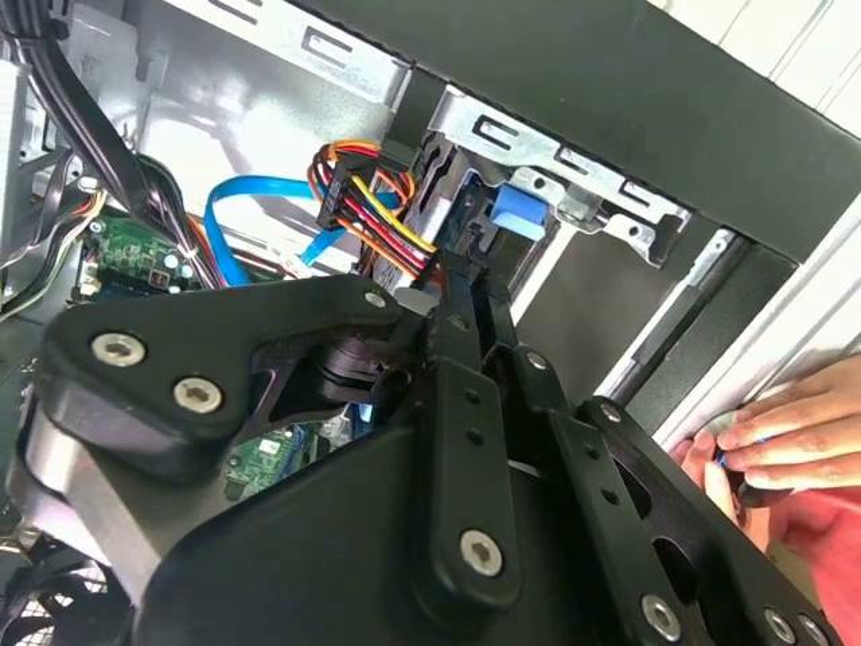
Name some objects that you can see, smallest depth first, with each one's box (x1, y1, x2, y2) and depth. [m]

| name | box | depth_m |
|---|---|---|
| silver metal bracket | [167, 0, 410, 108] | 0.126 |
| silver metal bracket | [429, 86, 691, 225] | 0.140 |
| blue flat cable | [203, 176, 398, 287] | 0.156 |
| blue plastic latch | [491, 184, 548, 241] | 0.163 |
| multicolored power cable | [308, 140, 435, 277] | 0.166 |
| black cable bundle | [0, 0, 222, 288] | 0.207 |
| green circuit board | [91, 217, 199, 291] | 0.307 |
| black cable bundle | [1, 219, 78, 315] | 0.309 |
| blue flat cable | [277, 425, 308, 482] | 0.377 |
| green circuit board | [226, 429, 301, 501] | 0.400 |

